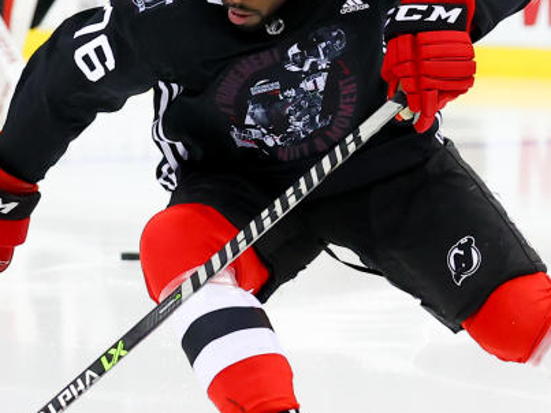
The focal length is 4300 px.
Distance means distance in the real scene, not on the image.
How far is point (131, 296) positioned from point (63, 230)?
199 cm

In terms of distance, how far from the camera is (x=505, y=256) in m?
6.02

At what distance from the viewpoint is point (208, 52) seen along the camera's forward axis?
5.80m

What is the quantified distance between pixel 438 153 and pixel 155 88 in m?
0.42

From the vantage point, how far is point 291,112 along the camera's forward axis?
19.4 feet

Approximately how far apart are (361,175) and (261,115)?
0.74ft

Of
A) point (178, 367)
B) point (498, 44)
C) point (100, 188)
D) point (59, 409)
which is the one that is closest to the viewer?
point (59, 409)

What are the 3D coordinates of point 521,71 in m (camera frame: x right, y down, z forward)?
(1.17, -0.64, 20.46)

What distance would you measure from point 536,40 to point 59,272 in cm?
1036

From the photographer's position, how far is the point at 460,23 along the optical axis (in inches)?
223

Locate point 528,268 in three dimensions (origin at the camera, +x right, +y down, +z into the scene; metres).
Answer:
(0.36, 0.09, 6.05)

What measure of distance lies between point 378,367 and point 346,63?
2179 mm

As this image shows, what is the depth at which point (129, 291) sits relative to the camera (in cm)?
971

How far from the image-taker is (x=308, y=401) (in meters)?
7.45

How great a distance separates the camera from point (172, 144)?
626 centimetres

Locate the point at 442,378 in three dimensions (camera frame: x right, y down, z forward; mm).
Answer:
(304, 312, 7827)

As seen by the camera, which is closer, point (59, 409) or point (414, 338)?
point (59, 409)

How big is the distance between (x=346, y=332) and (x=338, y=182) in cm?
264

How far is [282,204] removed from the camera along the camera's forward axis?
230 inches

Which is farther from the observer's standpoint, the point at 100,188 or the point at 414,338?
the point at 100,188

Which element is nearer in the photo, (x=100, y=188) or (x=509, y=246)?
(x=509, y=246)

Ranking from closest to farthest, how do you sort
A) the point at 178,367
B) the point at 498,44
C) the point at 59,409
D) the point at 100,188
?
the point at 59,409 < the point at 178,367 < the point at 100,188 < the point at 498,44

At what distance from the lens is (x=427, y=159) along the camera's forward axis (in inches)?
243
